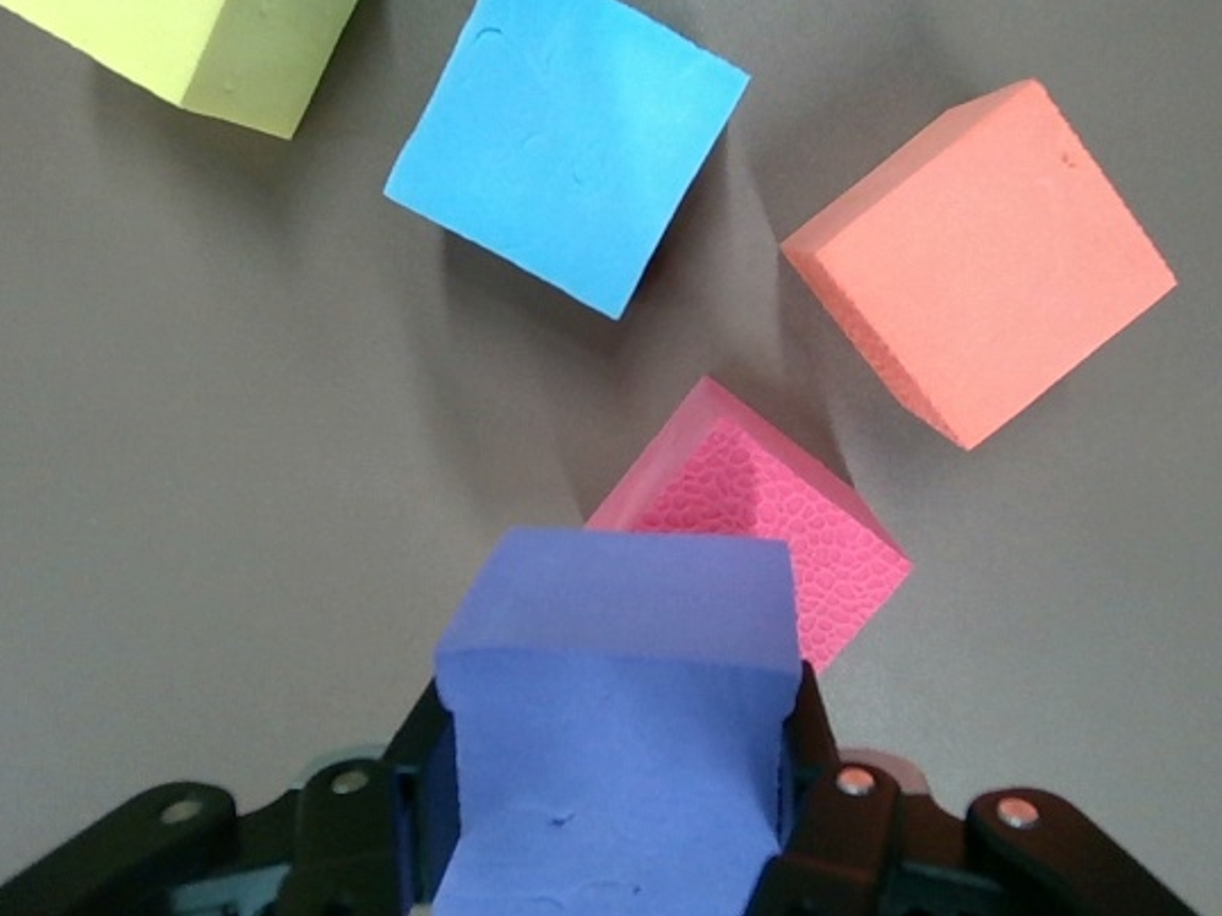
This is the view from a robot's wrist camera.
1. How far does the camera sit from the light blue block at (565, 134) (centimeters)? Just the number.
19.1
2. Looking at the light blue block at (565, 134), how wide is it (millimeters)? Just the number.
57
